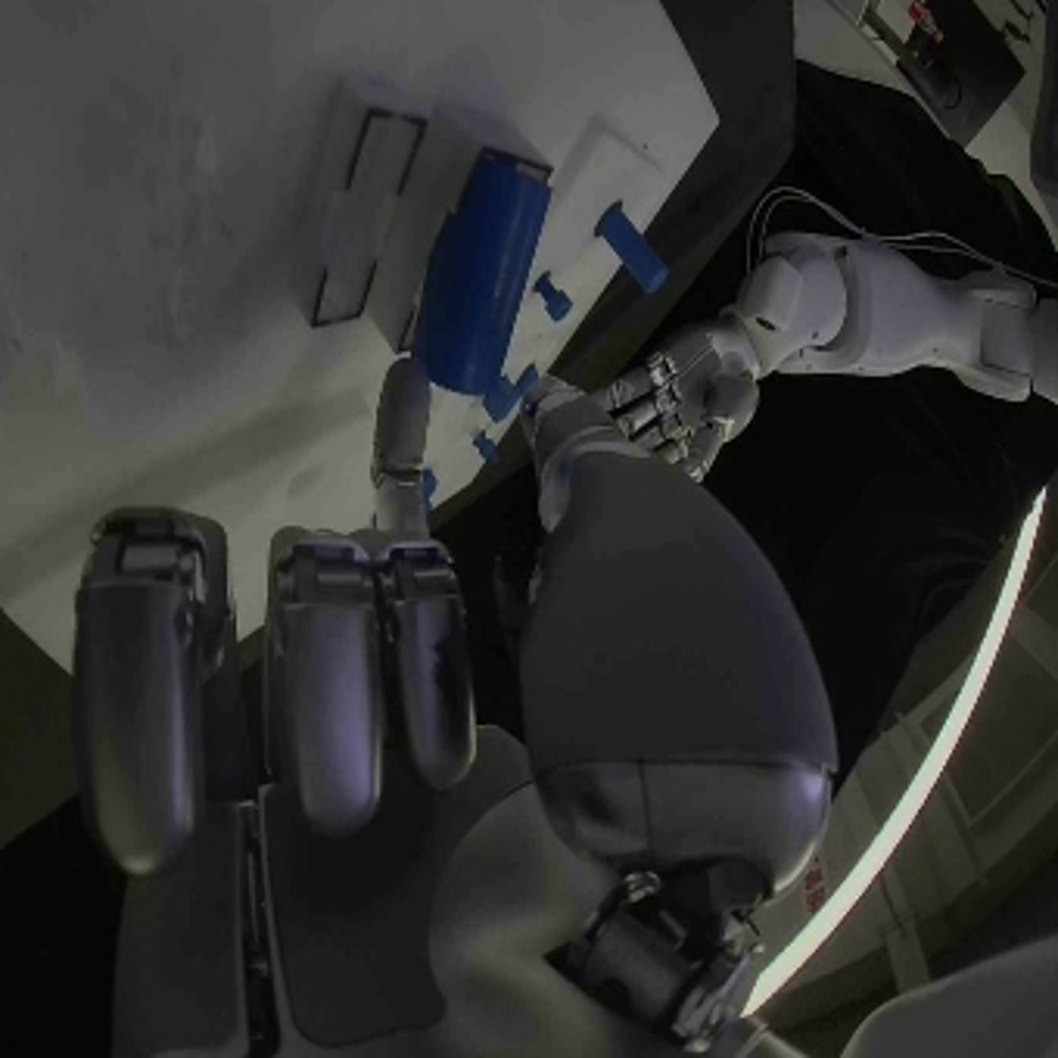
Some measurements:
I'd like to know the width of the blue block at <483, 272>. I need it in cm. 3.0 cm.
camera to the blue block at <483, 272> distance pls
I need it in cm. 11.5 cm.
